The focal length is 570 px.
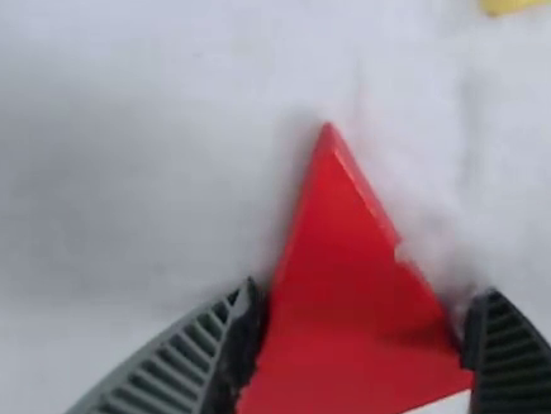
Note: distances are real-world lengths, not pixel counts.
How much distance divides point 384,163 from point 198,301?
48mm

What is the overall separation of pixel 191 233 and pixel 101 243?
0.017 metres

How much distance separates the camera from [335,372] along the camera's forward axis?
0.122 m

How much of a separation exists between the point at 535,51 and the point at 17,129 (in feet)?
0.276

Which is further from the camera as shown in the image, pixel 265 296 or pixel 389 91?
pixel 265 296

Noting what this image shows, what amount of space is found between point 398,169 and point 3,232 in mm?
74

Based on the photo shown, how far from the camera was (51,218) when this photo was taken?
0.107 meters

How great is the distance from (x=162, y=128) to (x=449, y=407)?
0.095m

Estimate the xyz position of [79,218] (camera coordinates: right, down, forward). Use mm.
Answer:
(-36, 2, 107)

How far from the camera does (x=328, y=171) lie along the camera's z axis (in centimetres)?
9.6

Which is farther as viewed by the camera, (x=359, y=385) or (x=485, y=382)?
(x=359, y=385)

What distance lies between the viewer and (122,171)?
101 mm

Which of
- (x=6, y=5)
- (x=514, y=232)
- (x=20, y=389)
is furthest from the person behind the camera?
(x=20, y=389)

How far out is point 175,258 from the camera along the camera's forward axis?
0.112 metres

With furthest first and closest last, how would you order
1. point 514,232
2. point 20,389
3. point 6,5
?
point 20,389 > point 514,232 > point 6,5

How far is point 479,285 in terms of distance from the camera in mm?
115

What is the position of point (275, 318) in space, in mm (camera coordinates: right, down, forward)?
(0, 22, 115)

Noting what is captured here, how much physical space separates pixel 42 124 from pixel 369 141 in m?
0.055

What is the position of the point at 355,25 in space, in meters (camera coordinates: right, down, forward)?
(0.012, -0.027, 0.086)

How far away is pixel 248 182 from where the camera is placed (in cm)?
10.2

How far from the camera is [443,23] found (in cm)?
8.5

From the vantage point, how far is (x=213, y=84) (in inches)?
3.60

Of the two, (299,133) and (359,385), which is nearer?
(299,133)
